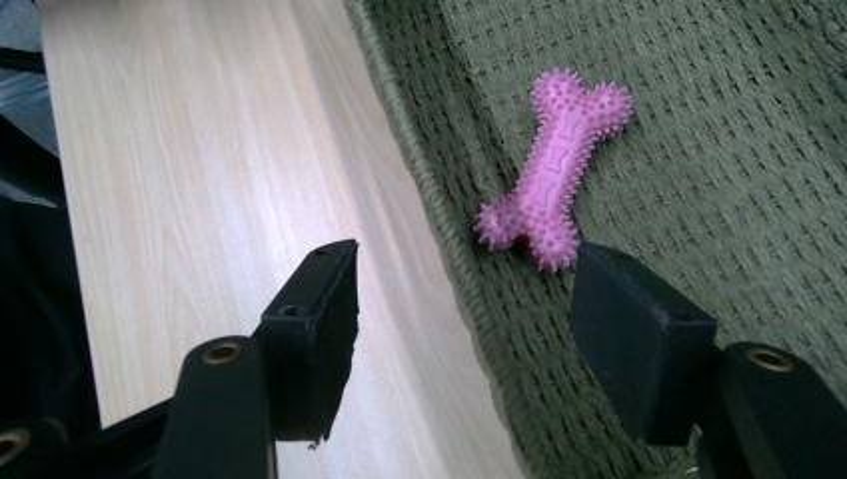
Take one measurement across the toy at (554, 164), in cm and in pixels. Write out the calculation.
Real span ≈ 9.8 cm
Edge pixels: (525, 240), (585, 85)
Apparent span = sqrt((585 - 525)^2 + (240 - 85)^2) = 166 px
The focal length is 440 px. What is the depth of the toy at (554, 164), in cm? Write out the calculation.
Depth = focal length * real span / apparent span = 440 * 9.8 / 166 = 26.0 cm
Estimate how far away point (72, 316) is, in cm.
36.2
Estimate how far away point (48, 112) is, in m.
1.22
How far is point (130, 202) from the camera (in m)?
0.31
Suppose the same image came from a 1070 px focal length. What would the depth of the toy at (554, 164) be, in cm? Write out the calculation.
Depth = focal length * real span / apparent span = 1070 * 9.8 / 166 = 63.2 cm
